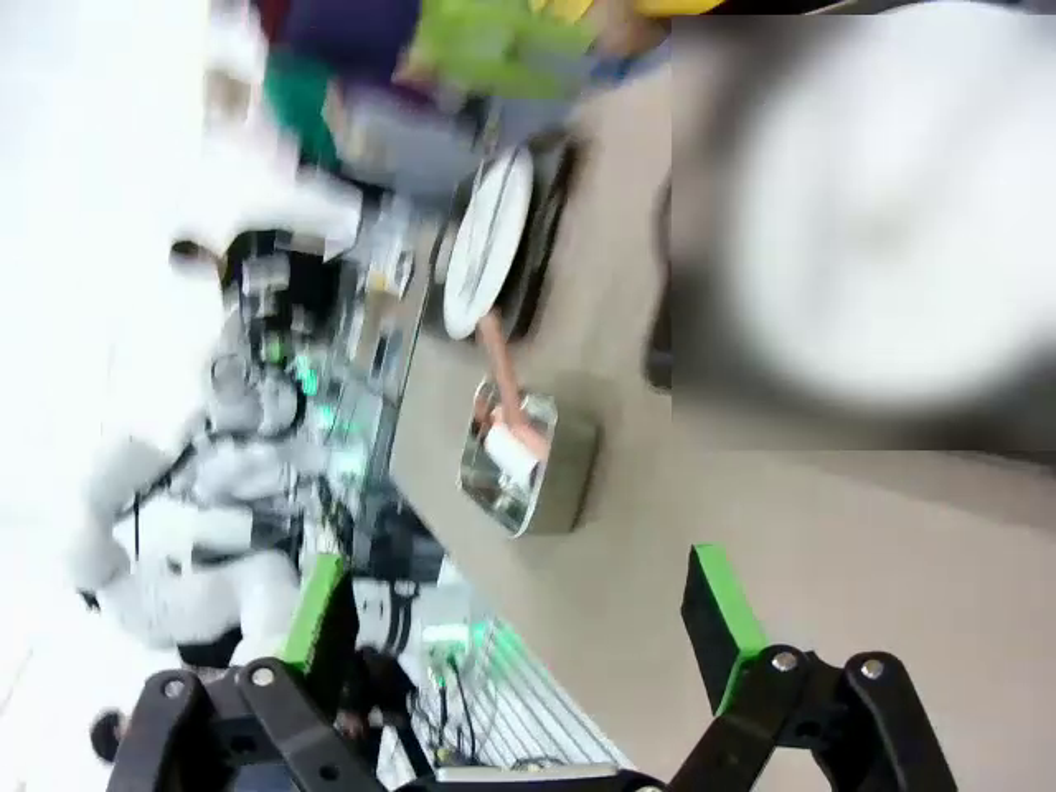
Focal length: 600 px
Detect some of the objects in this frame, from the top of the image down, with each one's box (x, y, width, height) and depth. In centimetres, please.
1. black tray: [422, 134, 156, 208], 71.3 cm
2. white plate: [444, 148, 89, 192], 84.4 cm
3. metal container: [457, 380, 142, 158], 50.4 cm

